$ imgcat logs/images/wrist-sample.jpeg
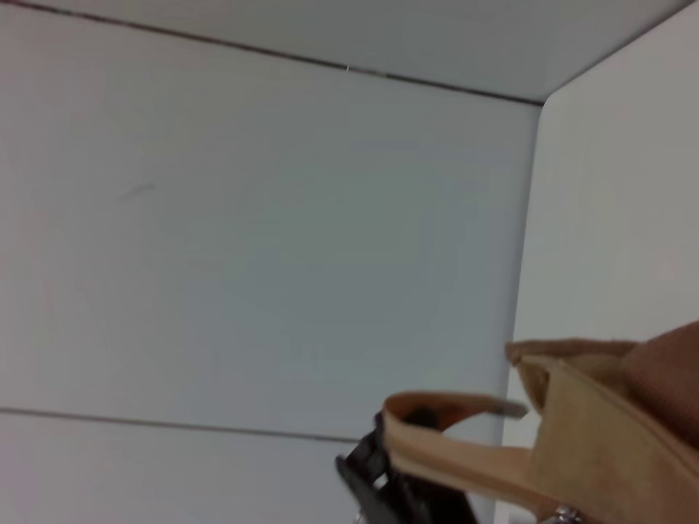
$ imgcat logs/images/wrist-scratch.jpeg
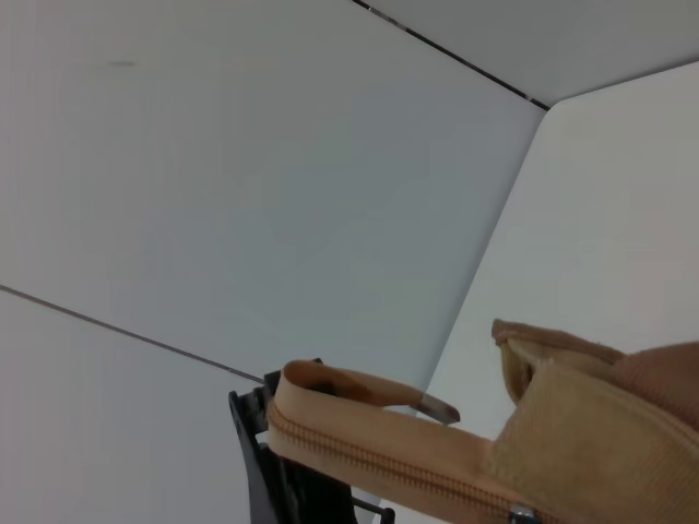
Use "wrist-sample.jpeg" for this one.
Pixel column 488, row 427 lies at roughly 0.749 meters from the camera.
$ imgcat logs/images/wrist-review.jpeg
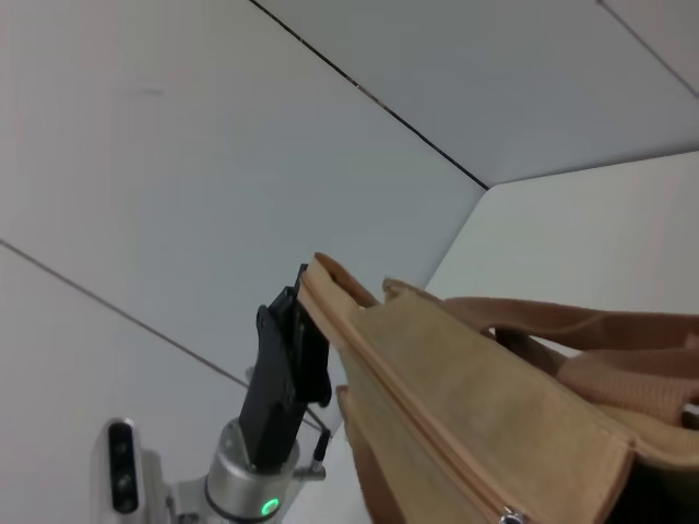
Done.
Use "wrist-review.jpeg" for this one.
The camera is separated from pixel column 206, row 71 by 0.794 meters.
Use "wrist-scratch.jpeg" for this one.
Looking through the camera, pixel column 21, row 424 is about 0.629 meters away.
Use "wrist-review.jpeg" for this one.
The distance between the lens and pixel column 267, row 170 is 0.824 meters.
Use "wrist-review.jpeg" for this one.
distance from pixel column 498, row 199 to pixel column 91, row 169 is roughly 0.499 meters
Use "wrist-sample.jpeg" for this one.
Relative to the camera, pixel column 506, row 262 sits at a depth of 0.760 meters.
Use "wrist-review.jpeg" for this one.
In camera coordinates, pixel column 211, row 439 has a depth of 0.818 meters.
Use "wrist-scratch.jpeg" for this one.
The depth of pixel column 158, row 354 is 0.659 meters.
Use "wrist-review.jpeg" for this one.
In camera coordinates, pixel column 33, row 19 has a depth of 0.730 meters.
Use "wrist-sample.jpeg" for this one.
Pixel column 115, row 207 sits 0.677 meters from the camera.
